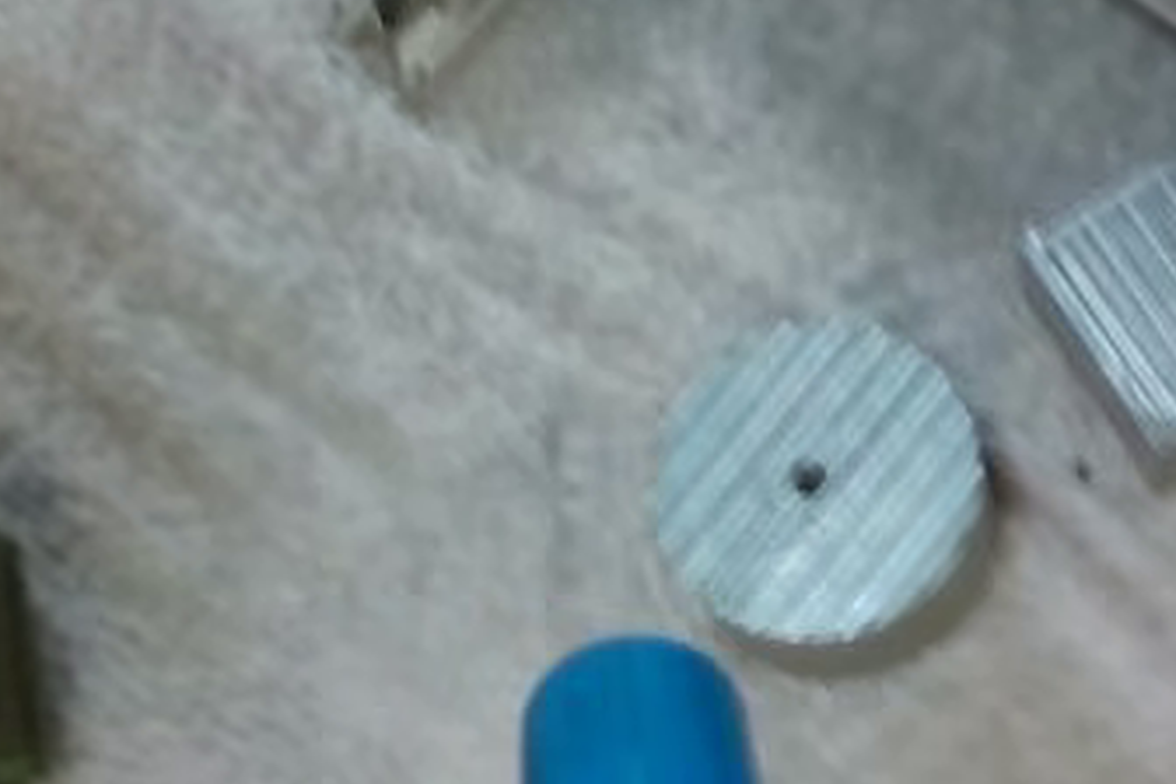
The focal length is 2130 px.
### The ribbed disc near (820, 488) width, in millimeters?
48 millimeters.

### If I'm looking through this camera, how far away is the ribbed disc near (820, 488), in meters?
0.313 meters.

